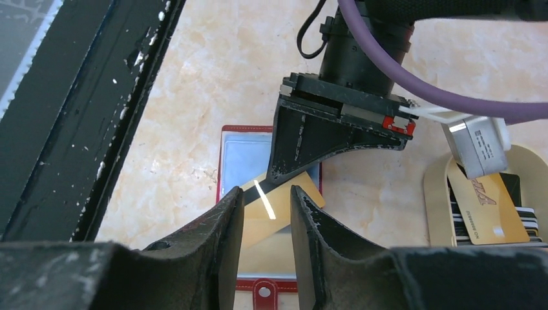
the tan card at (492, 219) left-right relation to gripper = Right.
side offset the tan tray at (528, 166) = 24.3 cm to the right.
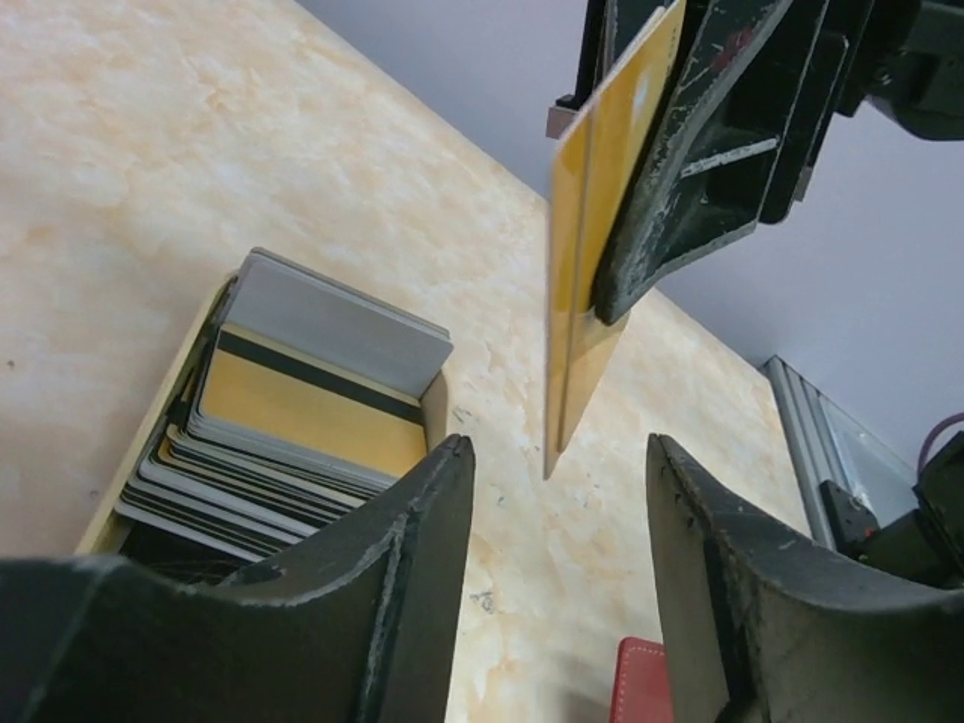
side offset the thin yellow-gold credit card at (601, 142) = 0.8 cm to the right.
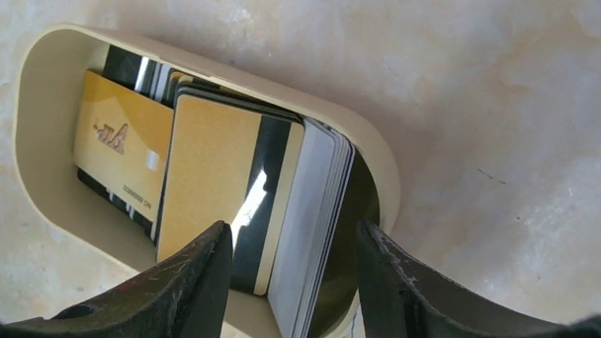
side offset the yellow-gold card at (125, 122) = 8.4 cm to the left.
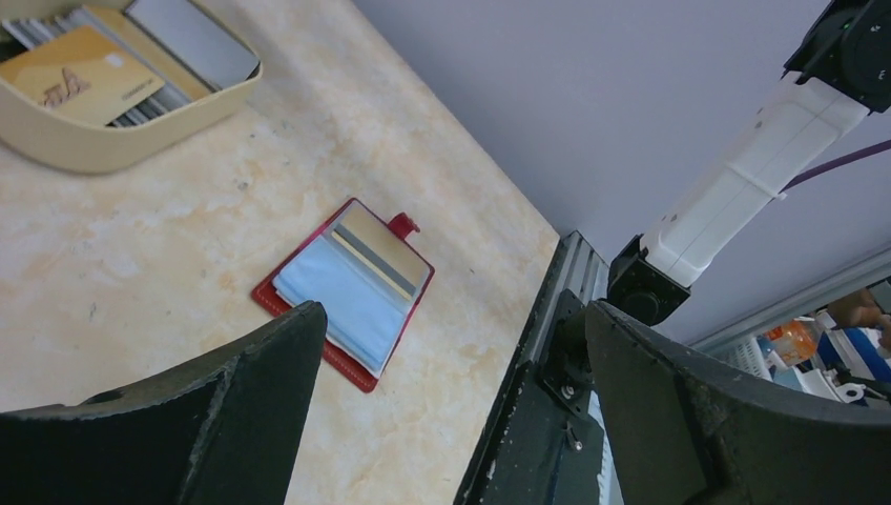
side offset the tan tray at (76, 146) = 20.0 cm to the left.
